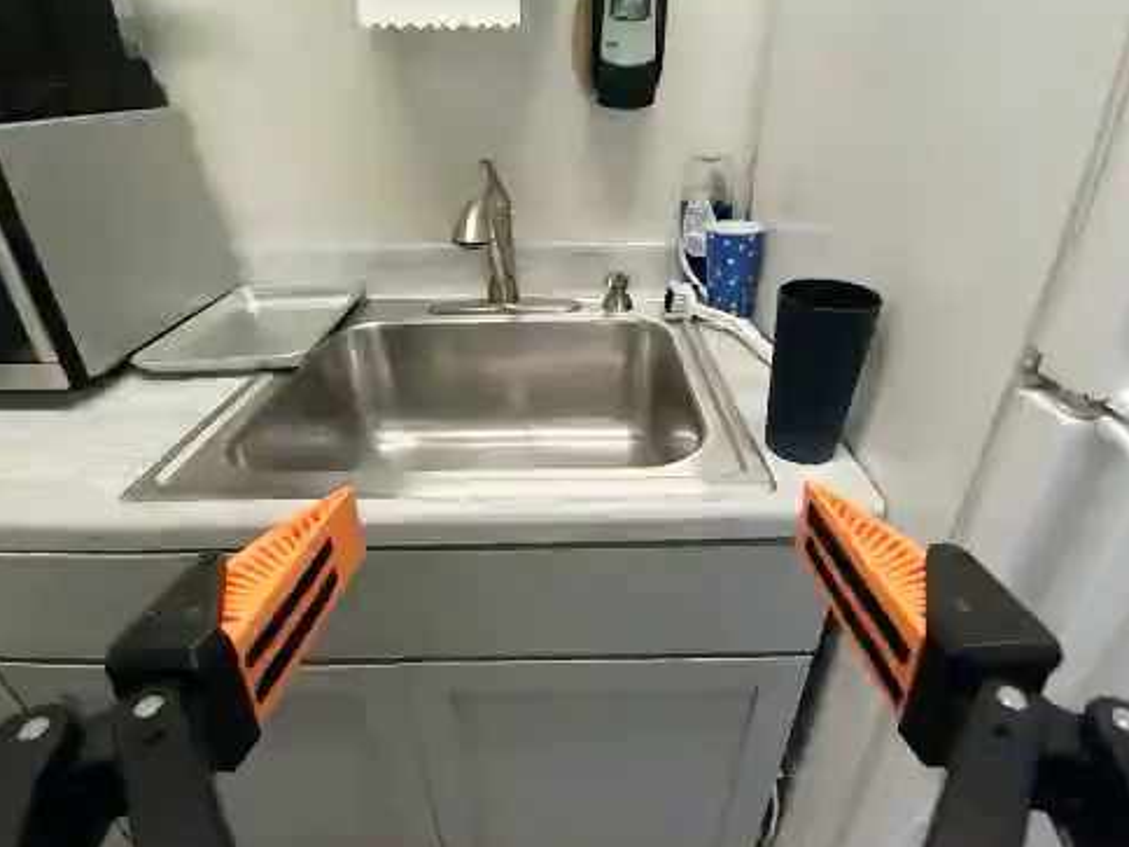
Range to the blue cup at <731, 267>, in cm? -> 82.8 cm
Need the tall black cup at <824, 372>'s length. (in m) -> 0.178 m
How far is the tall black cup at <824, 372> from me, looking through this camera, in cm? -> 50.6 cm
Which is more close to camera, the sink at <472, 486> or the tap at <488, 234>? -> the sink
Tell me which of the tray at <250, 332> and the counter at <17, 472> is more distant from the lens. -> the tray
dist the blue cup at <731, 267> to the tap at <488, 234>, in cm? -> 36.8 cm
